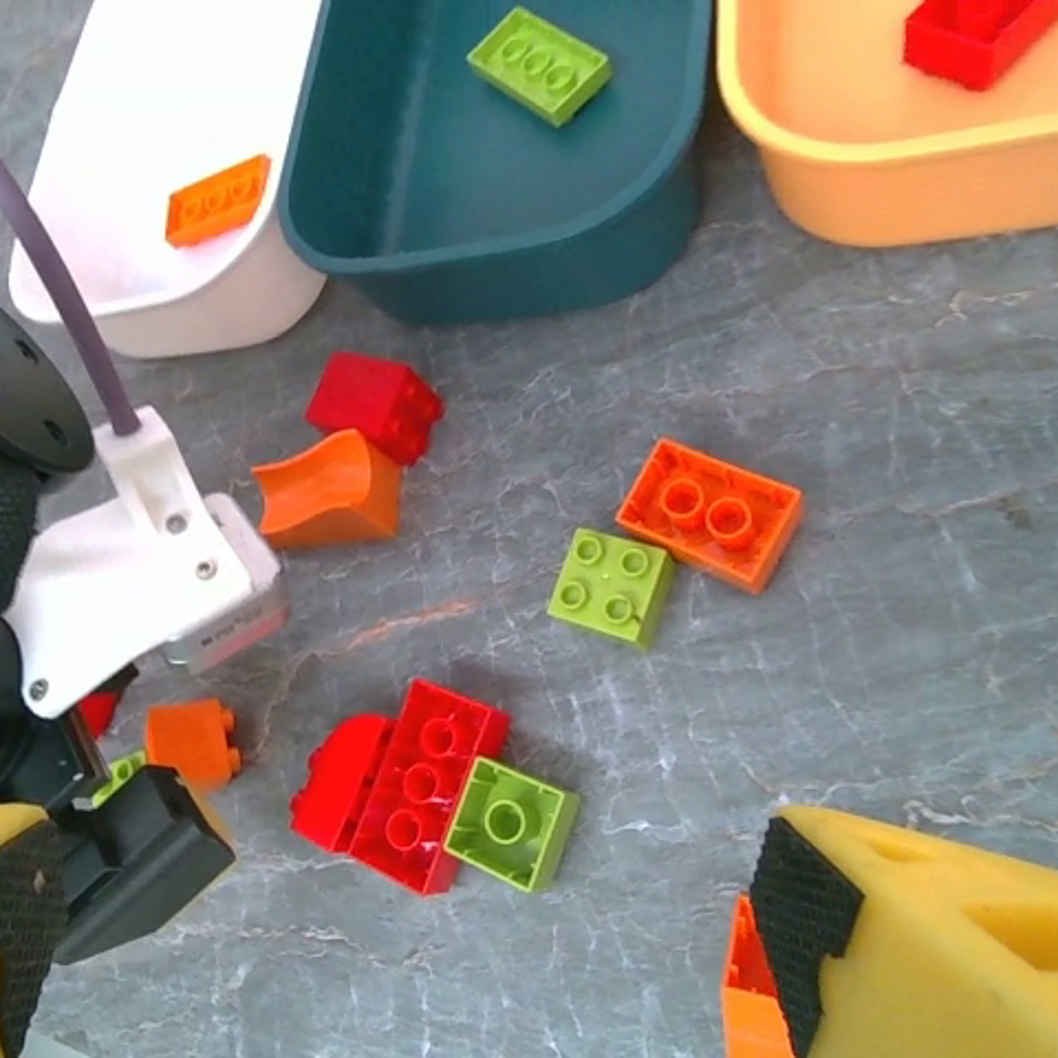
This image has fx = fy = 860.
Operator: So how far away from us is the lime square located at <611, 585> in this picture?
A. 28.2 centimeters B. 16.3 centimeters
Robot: A. 28.2 centimeters
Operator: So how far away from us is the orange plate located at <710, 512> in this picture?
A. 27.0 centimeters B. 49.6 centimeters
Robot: A. 27.0 centimeters
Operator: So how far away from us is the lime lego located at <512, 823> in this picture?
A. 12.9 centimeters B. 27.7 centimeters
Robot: B. 27.7 centimeters
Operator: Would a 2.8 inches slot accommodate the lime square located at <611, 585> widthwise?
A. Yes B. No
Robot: A. Yes
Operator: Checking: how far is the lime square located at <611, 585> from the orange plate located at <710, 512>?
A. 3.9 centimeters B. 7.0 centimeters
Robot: A. 3.9 centimeters
